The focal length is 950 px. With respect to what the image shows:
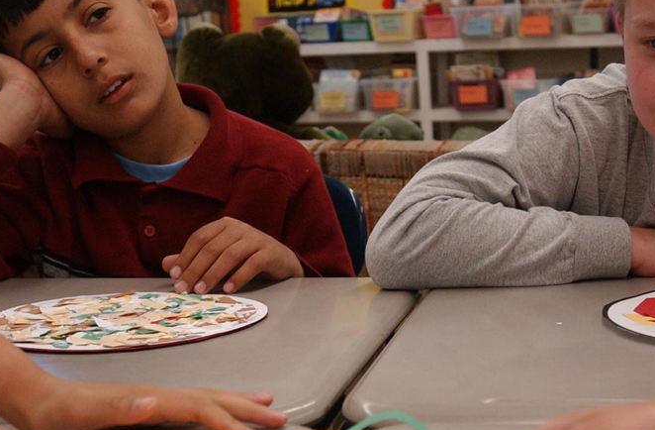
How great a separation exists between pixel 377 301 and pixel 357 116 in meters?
3.02

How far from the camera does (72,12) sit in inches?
52.0

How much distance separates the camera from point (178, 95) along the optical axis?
1462 millimetres

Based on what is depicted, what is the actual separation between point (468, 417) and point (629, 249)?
45cm

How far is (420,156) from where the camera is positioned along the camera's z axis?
6.05ft

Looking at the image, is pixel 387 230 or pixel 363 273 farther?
pixel 363 273

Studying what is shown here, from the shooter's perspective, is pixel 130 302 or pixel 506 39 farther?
pixel 506 39

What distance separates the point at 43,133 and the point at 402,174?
77 cm

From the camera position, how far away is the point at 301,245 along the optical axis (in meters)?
1.37

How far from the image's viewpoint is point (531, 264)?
3.27ft

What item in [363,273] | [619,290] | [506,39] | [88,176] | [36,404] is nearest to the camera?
[36,404]

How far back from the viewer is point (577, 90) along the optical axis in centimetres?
115

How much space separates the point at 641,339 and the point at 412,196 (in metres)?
0.37

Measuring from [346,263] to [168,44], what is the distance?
3.04m

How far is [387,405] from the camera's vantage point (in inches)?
25.9

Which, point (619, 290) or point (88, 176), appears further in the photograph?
point (88, 176)

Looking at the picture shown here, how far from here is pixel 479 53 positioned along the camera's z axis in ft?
12.5

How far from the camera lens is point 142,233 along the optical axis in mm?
1358

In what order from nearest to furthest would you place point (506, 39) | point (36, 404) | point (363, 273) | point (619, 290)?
1. point (36, 404)
2. point (619, 290)
3. point (363, 273)
4. point (506, 39)

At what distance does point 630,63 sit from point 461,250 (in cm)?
27

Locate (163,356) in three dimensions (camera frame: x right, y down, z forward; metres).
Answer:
(-0.14, 0.12, 0.83)

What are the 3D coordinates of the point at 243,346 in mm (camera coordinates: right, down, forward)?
(-75, 117, 849)

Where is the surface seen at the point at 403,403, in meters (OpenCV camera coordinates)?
(0.05, 0.13, 0.66)
